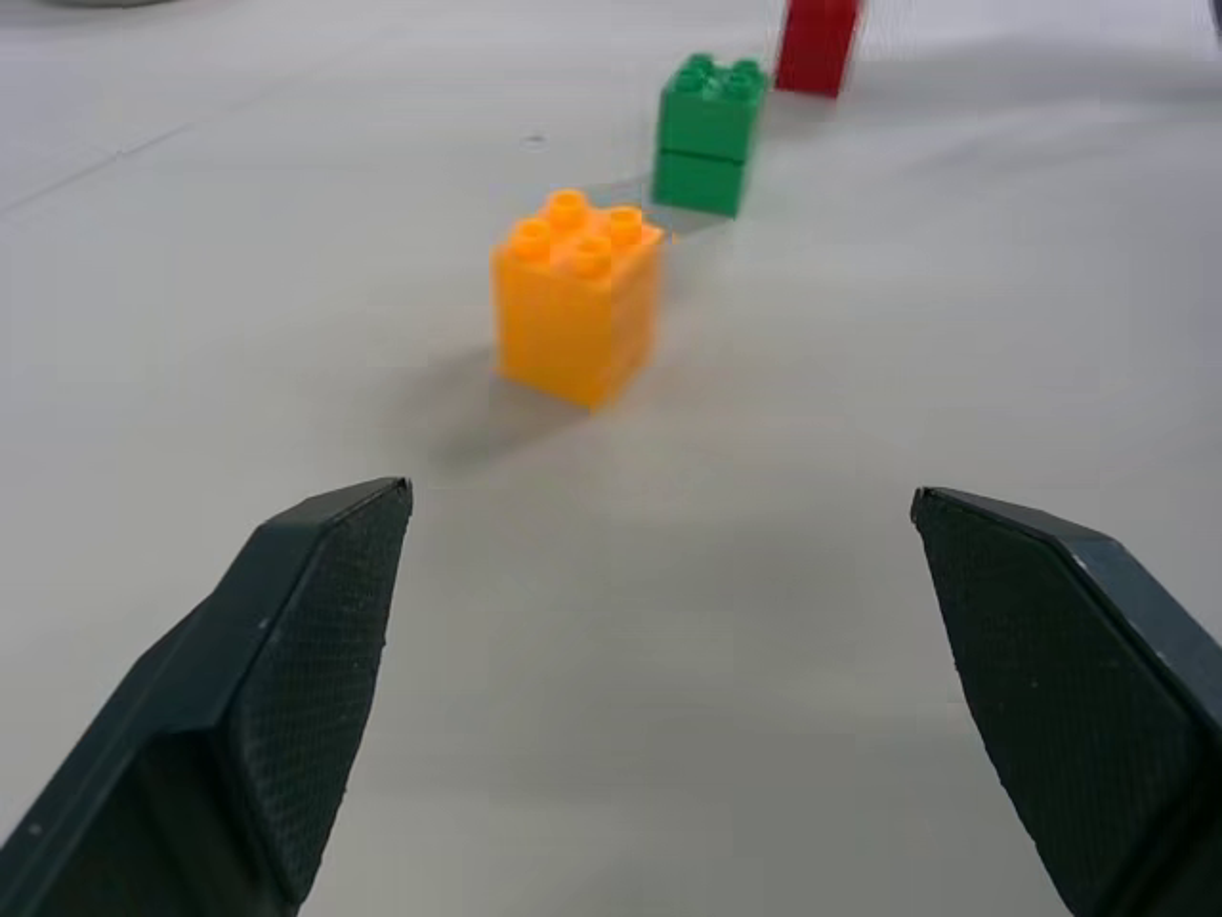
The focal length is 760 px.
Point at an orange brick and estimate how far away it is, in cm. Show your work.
Location: (579, 266)
Opposite edges: (560, 396), (586, 199)
Span in the image = sqrt((586 - 560)^2 + (396 - 199)^2) = 199 px
True span ≈ 5.0 cm
Depth = focal length * true span / span in the image = 760 * 5.0 / 199 = 19.1 cm
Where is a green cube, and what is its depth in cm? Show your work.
Location: (711, 104)
Opposite edges: (661, 98), (757, 112)
Span in the image = sqrt((757 - 661)^2 + (112 - 98)^2) = 97 px
True span ≈ 3.3 cm
Depth = focal length * true span / span in the image = 760 * 3.3 / 97 = 25.9 cm
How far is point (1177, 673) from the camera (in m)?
0.060
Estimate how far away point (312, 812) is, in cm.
6.8
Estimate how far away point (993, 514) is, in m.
0.085
